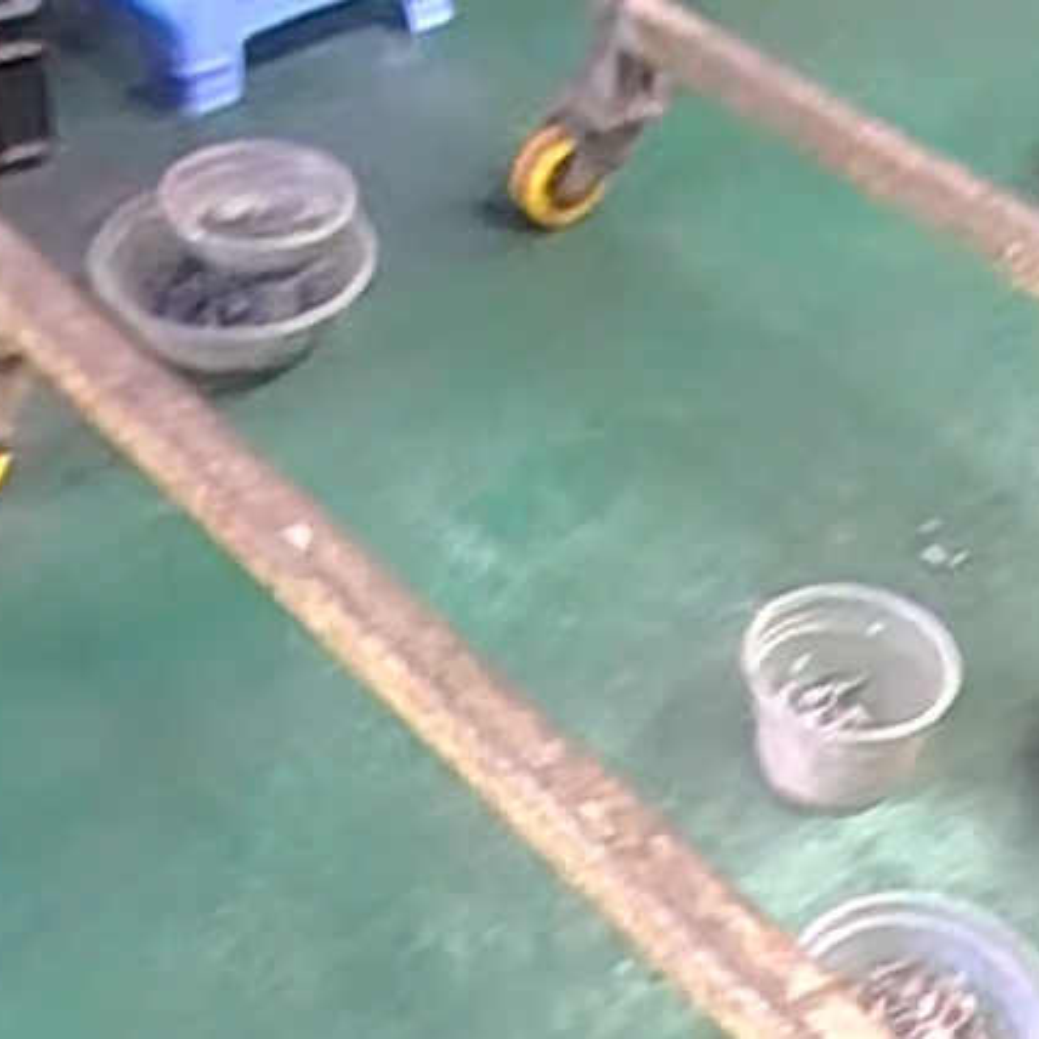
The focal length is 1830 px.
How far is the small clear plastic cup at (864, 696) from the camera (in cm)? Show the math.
Endpoints: (851, 583), (851, 812)
Physical span ≈ 11.7 cm
Span in pixels = 812 - 583 = 229 px
Distance from the camera = focal length * physical span / span in pixels = 1830 * 11.7 / 229 = 93.5 cm
